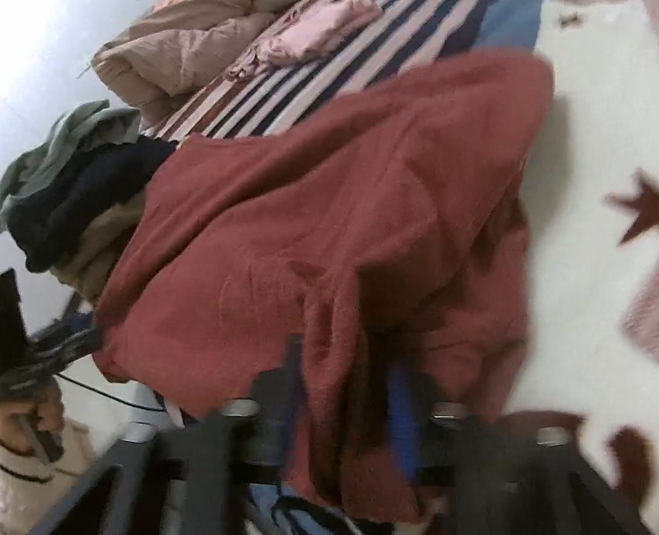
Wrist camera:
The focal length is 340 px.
sensor-to-point (123,466) distance	0.05 meters
point (83,95) range from camera	1.65 meters
point (355,312) range from camera	0.10 meters
point (569,186) distance from viewpoint	0.14 meters
